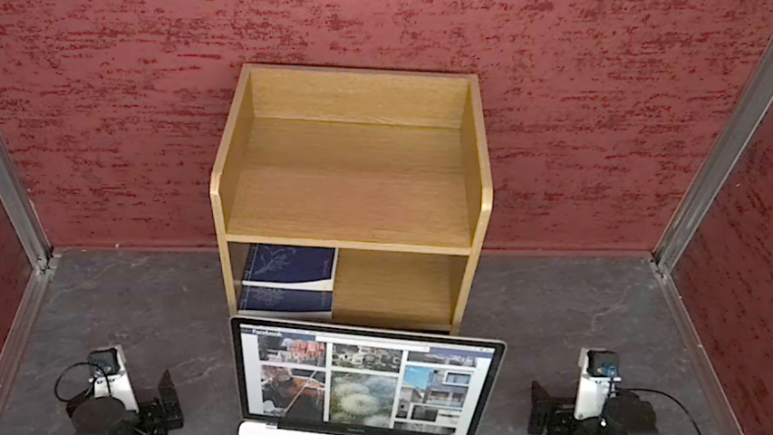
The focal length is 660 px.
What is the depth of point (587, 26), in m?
0.933
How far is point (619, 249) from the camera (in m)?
1.259
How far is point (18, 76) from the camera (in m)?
0.993
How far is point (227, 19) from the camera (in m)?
0.921
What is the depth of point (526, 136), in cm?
107.7
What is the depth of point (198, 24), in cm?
92.8
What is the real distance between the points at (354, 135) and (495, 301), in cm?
41.9
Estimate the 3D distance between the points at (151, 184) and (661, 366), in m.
0.916
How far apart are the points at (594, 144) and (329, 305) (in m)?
0.545
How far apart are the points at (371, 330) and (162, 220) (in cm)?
64.4
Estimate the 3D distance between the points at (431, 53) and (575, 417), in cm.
55.2
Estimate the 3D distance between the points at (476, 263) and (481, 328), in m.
0.358
